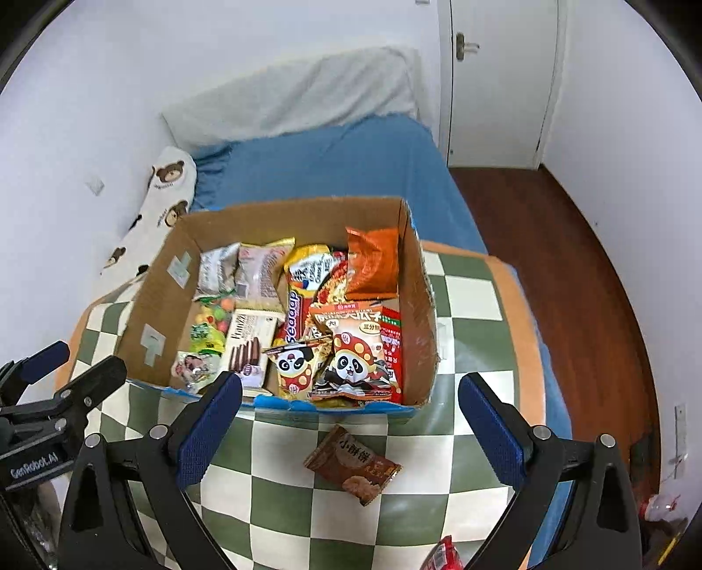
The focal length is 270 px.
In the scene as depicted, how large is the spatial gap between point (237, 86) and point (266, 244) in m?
1.300

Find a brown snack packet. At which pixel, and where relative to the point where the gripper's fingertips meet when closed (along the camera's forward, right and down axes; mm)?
(353, 465), offset (117, 4, 144)

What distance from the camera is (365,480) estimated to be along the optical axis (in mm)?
237

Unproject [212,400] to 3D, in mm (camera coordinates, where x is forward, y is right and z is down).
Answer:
(82, -48, 38)

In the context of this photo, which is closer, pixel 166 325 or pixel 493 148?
pixel 166 325

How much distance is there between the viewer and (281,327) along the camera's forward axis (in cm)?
32.8

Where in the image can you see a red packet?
(445, 555)

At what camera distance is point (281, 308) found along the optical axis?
0.337 meters

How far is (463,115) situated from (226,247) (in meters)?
1.620

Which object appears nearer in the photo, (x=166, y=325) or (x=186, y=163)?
(x=166, y=325)

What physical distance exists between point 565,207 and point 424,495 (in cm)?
196.0

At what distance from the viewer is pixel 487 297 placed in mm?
345

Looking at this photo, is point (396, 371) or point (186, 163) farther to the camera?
point (186, 163)

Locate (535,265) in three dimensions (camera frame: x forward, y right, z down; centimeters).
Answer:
(116.8, 96.2, -14.5)

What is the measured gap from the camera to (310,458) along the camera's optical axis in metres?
0.254

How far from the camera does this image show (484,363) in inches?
11.30

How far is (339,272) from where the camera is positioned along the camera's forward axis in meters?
0.341

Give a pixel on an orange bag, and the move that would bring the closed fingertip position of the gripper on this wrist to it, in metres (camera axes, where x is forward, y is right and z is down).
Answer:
[373, 263], offset (0.183, 0.027, -0.071)

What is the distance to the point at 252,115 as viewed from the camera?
46.65 inches

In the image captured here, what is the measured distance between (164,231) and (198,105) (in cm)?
80.4

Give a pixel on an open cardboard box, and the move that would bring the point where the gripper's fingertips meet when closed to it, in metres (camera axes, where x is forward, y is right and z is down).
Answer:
[421, 307], offset (0.128, 0.069, -0.023)
